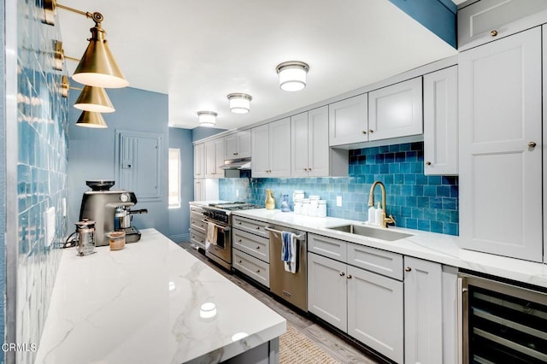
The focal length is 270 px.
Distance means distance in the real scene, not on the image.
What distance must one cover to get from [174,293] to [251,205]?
3553 millimetres

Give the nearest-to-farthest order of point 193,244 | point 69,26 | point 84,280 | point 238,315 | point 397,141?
point 238,315 → point 84,280 → point 69,26 → point 397,141 → point 193,244

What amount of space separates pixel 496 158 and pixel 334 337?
6.15 ft

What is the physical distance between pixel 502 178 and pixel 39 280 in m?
2.28

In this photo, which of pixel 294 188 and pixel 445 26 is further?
pixel 294 188

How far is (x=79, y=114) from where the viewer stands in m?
2.21

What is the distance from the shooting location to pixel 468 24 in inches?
70.6

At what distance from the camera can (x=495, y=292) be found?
1.49 metres

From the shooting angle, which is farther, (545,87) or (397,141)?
(397,141)

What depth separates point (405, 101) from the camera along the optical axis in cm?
223

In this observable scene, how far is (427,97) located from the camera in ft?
6.81

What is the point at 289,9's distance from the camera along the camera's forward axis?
1.41 m

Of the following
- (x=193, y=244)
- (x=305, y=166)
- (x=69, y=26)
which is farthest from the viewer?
(x=193, y=244)

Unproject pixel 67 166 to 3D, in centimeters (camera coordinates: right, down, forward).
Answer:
(-162, -12, 211)

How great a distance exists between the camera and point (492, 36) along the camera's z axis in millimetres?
1673

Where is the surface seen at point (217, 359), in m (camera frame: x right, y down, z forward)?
(-0.16, 0.50, 0.75)

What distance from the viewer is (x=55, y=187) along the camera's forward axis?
125cm

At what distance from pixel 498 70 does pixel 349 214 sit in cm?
185

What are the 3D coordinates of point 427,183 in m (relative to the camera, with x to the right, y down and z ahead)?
(1.37, 0.01, 2.39)

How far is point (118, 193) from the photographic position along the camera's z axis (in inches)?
79.4

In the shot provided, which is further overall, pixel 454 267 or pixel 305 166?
pixel 305 166

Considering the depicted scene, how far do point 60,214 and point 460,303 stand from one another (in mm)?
2370

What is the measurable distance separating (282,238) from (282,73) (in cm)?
164
